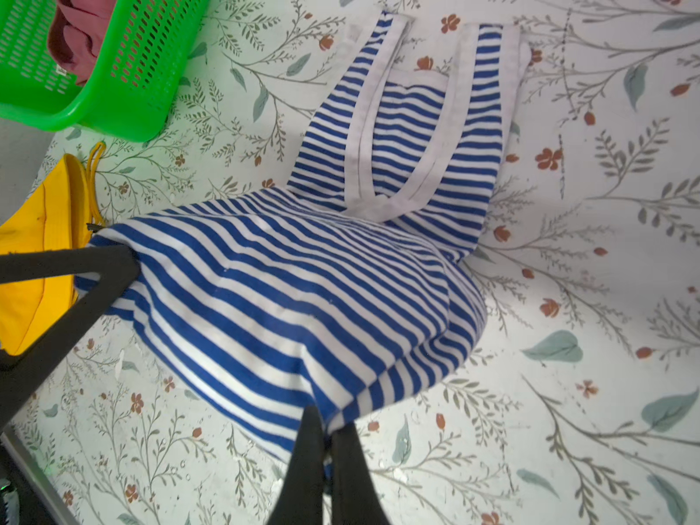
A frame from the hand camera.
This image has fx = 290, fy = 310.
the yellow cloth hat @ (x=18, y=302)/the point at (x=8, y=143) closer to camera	the yellow cloth hat @ (x=18, y=302)
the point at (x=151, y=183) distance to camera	0.333 meters
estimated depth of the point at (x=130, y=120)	0.298 meters
